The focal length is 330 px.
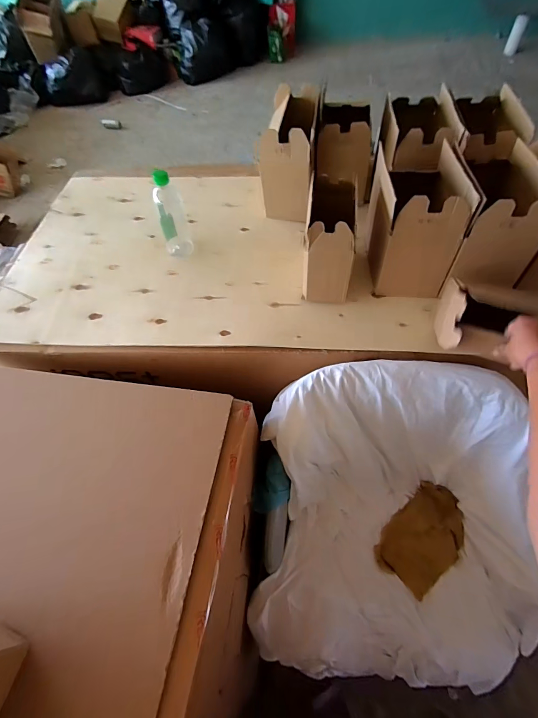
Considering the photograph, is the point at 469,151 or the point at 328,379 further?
the point at 469,151

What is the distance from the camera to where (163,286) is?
0.805 m

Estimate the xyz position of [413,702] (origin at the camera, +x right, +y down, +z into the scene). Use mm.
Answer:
(428, 1014, 984)

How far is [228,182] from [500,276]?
0.748m

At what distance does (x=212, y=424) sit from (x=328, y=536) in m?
0.397

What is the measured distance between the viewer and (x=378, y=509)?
30.72 inches

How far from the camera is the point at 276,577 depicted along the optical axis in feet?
2.360

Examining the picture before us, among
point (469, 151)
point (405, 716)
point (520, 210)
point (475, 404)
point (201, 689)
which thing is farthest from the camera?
point (405, 716)

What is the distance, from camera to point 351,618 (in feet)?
2.283

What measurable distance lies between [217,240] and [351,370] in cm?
49.9

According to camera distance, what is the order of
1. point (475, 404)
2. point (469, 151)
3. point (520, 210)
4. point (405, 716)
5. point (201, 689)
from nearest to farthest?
point (201, 689) < point (520, 210) < point (475, 404) < point (469, 151) < point (405, 716)

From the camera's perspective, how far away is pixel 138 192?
0.999 meters

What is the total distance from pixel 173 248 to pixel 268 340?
387 millimetres

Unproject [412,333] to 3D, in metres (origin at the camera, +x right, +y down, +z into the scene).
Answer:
(0.287, -0.051, 0.667)

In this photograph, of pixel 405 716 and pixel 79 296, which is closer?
pixel 79 296

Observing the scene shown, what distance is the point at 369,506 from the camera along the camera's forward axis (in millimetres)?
777

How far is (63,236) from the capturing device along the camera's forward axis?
91.5 centimetres

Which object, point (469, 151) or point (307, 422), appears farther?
point (469, 151)

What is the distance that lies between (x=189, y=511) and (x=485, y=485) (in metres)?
0.592

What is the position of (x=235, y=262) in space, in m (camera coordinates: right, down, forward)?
(-0.084, -0.237, 0.822)

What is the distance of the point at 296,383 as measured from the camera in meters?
0.659

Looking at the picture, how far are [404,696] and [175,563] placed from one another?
3.359 feet

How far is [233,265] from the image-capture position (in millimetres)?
820
